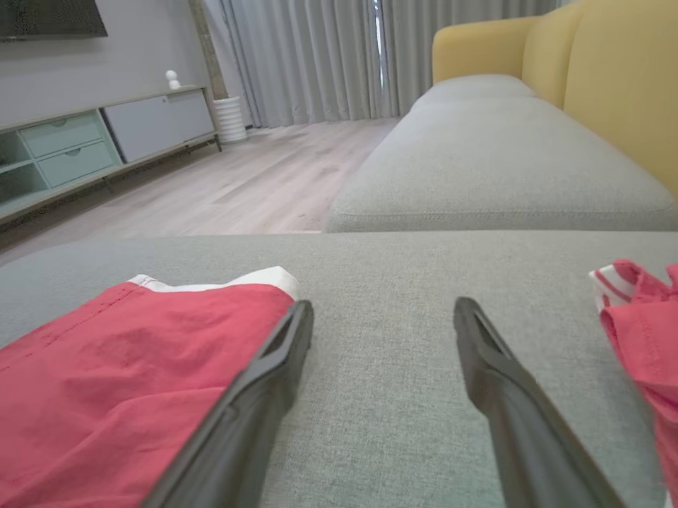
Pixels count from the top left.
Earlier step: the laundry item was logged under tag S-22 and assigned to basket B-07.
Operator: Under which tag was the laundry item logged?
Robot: S-22
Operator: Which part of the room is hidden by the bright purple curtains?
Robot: The curtains are grey, not purple.
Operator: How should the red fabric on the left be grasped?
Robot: Pinch a raised edge gently
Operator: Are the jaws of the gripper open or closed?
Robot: Open
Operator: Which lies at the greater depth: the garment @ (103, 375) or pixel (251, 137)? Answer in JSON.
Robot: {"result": "pixel (251, 137)"}
